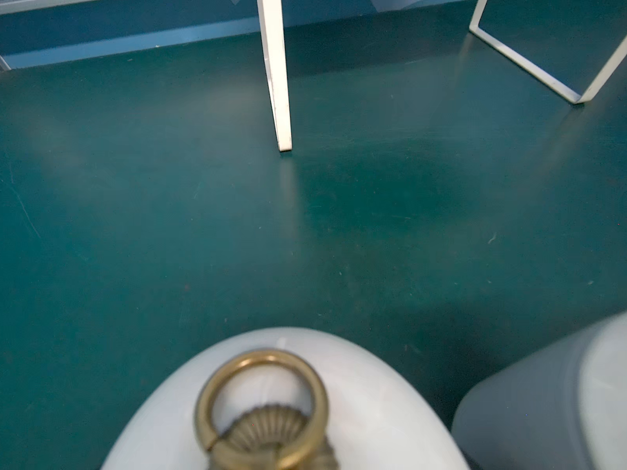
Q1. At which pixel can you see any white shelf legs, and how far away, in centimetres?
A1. (277,81), 20.5cm

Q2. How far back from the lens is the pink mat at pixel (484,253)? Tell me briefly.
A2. I can't spot any pink mat.

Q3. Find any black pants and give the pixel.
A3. No black pants in view, so I can't say.

